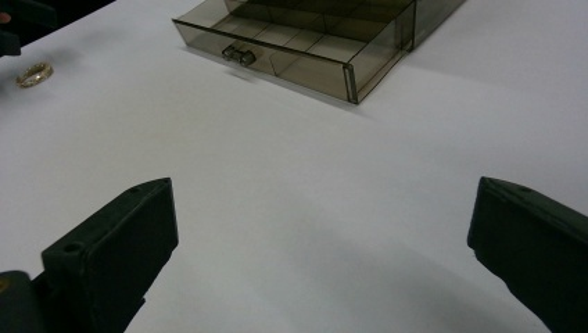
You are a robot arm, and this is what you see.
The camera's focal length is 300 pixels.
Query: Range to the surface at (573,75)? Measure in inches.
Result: about 6.6 inches
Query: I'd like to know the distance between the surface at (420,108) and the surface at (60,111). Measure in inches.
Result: about 13.0 inches
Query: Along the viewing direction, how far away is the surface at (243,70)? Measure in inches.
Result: about 10.3 inches
